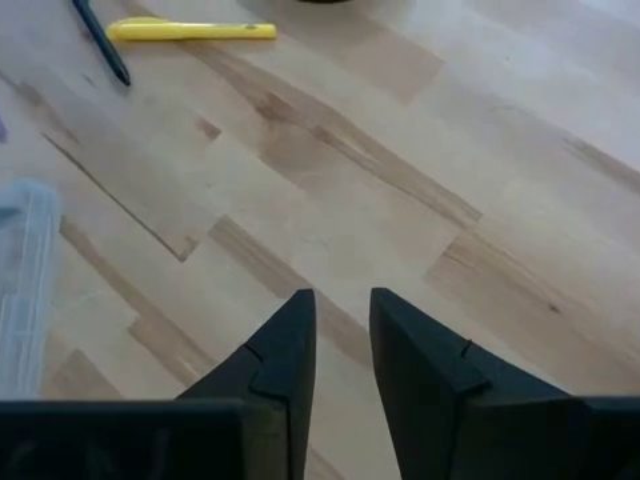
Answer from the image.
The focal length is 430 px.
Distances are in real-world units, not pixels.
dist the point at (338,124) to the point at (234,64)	9.6 centimeters
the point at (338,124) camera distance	29.9 centimeters
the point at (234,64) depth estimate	32.4 centimeters
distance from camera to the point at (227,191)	29.9 centimeters
